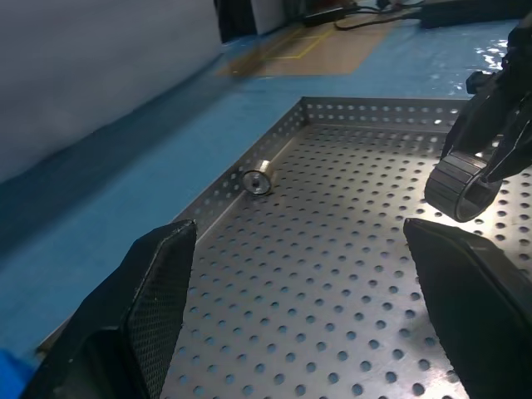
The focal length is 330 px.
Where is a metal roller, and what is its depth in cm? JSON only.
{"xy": [457, 191], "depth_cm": 19.2}
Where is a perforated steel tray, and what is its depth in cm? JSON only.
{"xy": [305, 307], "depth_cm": 24.0}
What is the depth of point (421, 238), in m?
0.095
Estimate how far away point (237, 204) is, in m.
0.355
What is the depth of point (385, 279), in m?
0.242
